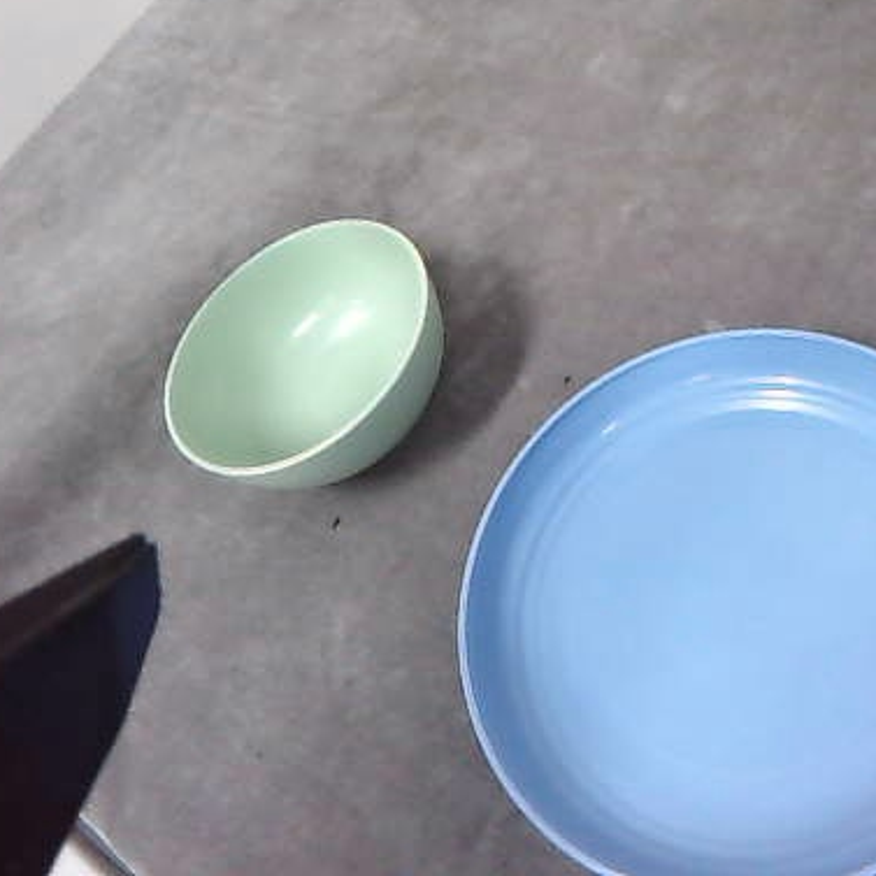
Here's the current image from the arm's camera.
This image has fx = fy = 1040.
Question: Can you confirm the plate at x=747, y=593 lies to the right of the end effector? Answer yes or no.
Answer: yes

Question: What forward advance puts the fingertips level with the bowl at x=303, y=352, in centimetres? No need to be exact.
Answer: The bowl at x=303, y=352 is 39 centimetres ahead.

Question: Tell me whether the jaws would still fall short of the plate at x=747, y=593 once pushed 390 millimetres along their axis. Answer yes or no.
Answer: no

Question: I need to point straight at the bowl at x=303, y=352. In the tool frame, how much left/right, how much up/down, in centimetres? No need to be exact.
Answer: Move the gripper 12 centimetres left and 14 centimetres down.

